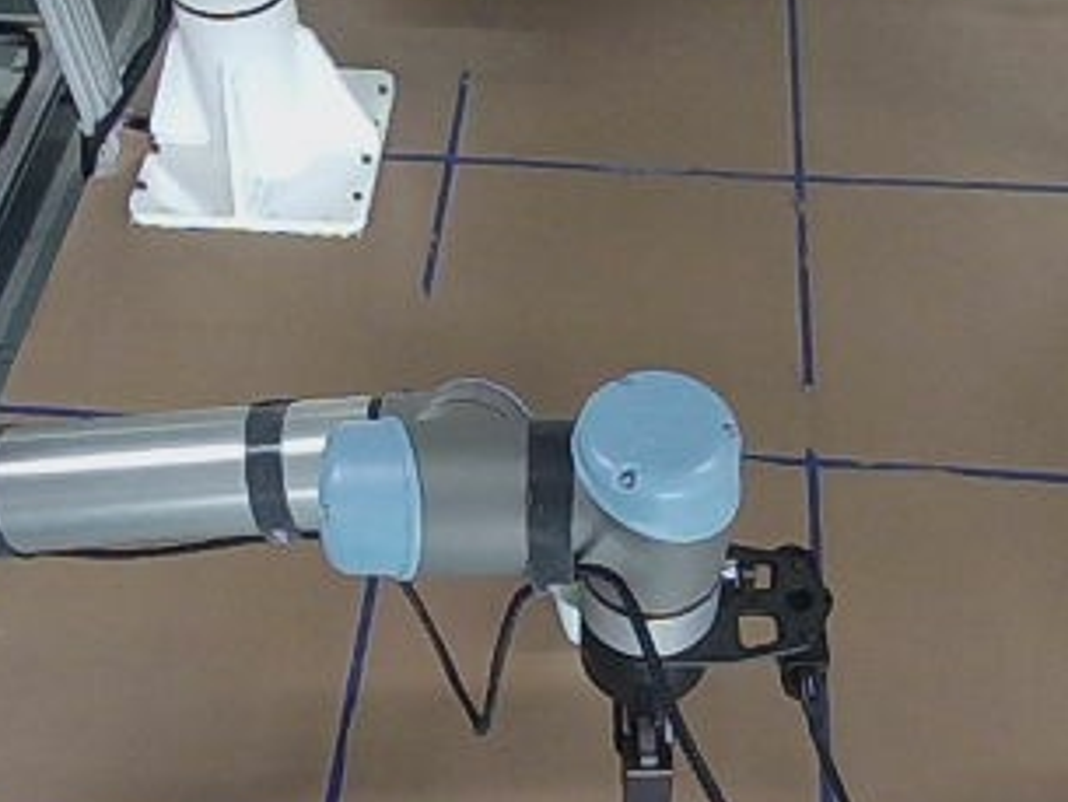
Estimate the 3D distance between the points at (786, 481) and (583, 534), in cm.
67.0
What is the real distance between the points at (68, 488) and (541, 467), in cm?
29.4
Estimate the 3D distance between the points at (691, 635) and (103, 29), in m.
1.070
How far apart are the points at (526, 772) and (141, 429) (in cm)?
47.2
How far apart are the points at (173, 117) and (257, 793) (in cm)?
80.2
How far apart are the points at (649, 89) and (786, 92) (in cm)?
16.4
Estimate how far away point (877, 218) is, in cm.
142.6
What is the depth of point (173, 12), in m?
1.329
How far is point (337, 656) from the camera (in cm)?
111.7
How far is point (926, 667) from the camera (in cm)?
111.5
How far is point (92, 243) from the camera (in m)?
1.400
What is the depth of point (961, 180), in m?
1.458
